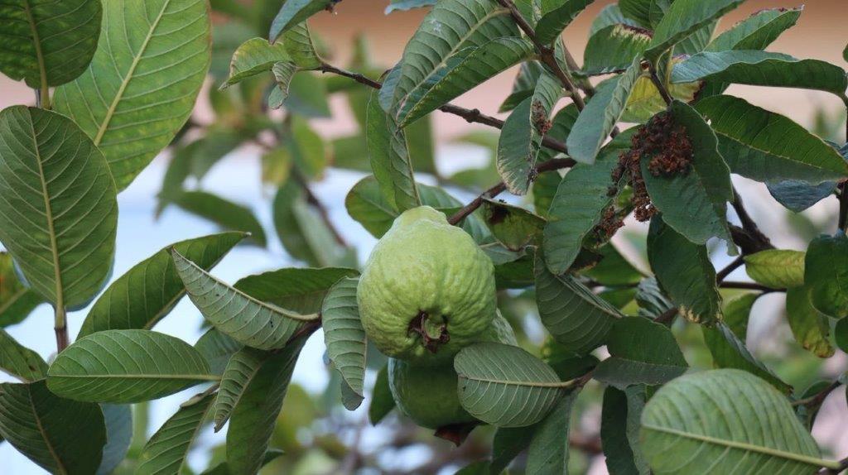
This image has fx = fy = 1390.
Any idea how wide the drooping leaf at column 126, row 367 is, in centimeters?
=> Around 3.9 centimeters across.
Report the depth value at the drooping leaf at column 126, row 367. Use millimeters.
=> Looks like 751 millimeters.
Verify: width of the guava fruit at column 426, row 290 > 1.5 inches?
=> yes
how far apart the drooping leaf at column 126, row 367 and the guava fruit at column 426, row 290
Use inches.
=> Around 6.9 inches.
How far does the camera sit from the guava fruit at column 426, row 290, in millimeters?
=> Around 703 millimeters.
